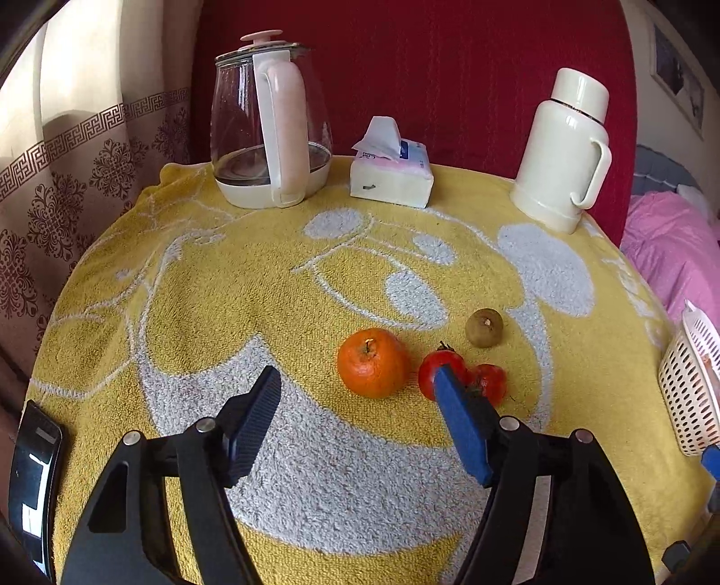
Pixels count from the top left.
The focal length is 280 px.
**Question:** depth of the spot at pixel (x=262, y=207)
Tell me briefly.
**Answer:** Estimated at 28.4cm.

**Question:** Is distance camera to the spot at pixel (x=535, y=278) smaller than 13cm? Reply YES or NO.
**Answer:** NO.

**Question:** What's the spatial distance between the spot at pixel (x=138, y=212) and the spot at pixel (x=401, y=483)? Tell me briefly.
**Answer:** About 36.6cm, straight-line.

**Question:** Is the distance from the camera to the spot at pixel (x=138, y=212) smaller than the distance from the camera to the spot at pixel (x=401, y=483)? Reply YES or NO.
**Answer:** NO.

